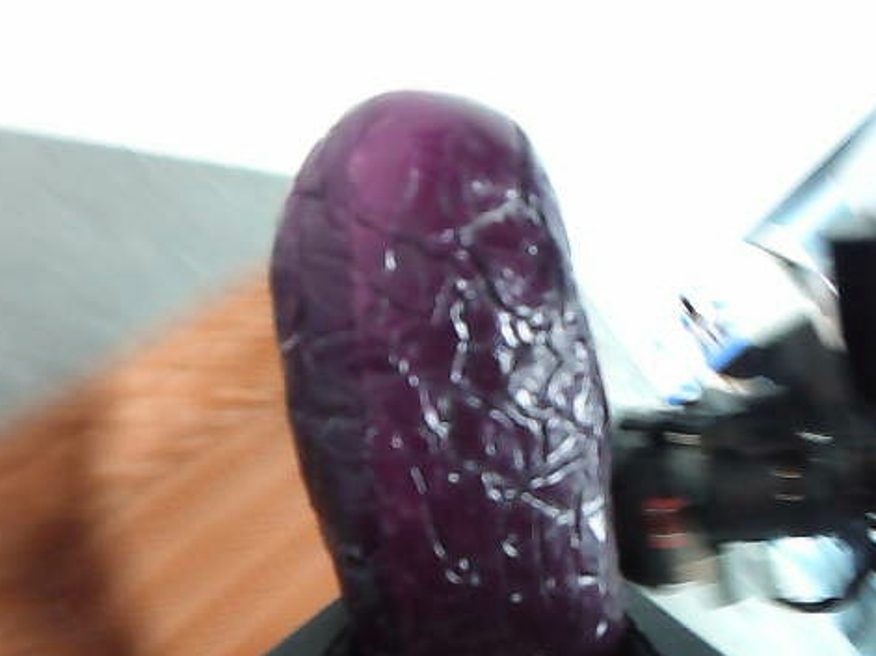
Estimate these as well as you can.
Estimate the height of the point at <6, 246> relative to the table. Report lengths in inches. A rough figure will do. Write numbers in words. zero inches
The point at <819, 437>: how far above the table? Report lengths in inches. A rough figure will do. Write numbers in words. twelve inches
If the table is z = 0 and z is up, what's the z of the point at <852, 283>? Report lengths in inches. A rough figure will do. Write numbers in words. fourteen inches
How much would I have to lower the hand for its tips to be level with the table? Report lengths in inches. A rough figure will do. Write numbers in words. thirteen inches
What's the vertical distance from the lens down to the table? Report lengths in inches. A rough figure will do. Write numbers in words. sixteen inches
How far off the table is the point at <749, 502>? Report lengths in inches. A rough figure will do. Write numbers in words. eleven inches
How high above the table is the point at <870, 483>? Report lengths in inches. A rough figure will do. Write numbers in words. twelve inches
